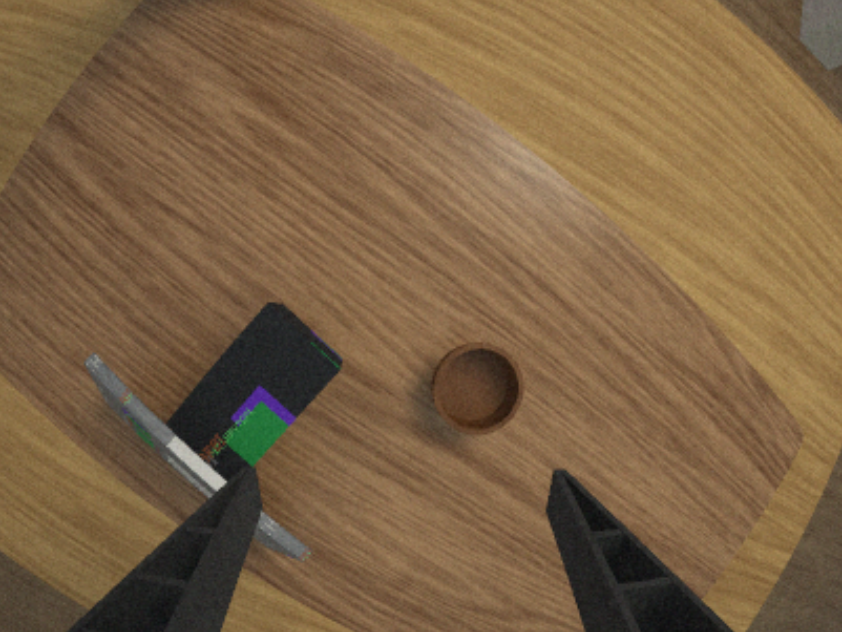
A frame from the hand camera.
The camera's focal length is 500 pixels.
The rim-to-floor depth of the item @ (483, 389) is 0.018 metres.
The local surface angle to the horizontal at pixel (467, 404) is 0 deg.
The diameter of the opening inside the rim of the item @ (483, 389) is 0.050 metres.
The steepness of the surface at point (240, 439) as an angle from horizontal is 0 deg.
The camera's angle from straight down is 8 deg.
